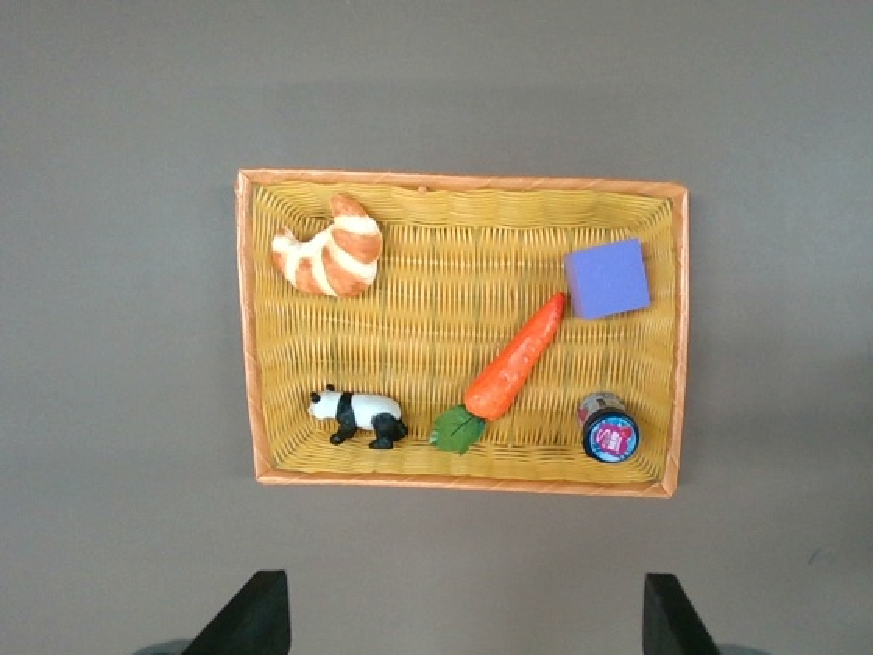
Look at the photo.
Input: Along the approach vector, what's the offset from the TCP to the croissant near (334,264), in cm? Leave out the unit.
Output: 39.2
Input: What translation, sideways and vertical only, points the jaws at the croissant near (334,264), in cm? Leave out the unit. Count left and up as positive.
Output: (+14.3, +13.3)
